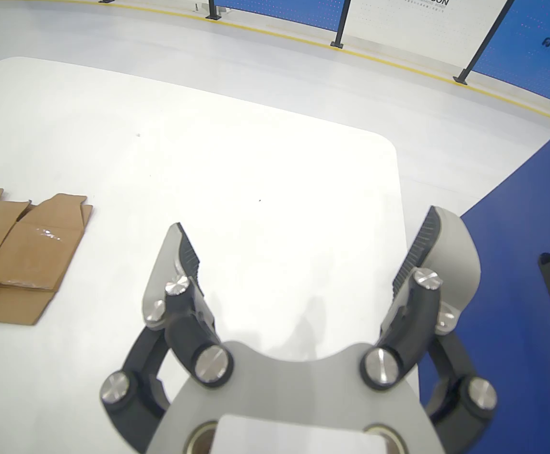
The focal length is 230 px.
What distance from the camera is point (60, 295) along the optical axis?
0.259 m

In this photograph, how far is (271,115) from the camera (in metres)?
0.474

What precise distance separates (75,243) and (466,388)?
374mm

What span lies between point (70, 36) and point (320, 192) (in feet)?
10.401

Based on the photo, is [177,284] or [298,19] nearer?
[177,284]

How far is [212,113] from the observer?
45.9 centimetres

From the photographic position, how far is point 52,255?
0.905 feet

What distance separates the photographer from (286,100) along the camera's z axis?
1.783 meters

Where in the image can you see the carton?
(25, 260)

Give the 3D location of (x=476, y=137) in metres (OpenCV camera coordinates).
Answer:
(1.756, -0.771, 1.780)

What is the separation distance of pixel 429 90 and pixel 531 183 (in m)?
2.687

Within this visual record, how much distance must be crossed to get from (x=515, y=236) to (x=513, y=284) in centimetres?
5.1

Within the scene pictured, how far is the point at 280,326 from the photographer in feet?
0.859

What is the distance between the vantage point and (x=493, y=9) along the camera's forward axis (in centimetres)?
156.8

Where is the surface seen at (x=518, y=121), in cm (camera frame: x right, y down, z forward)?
(247.4, -106.4, 198.3)

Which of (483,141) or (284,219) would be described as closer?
(284,219)

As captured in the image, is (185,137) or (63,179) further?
(185,137)

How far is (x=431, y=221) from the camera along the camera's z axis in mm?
87
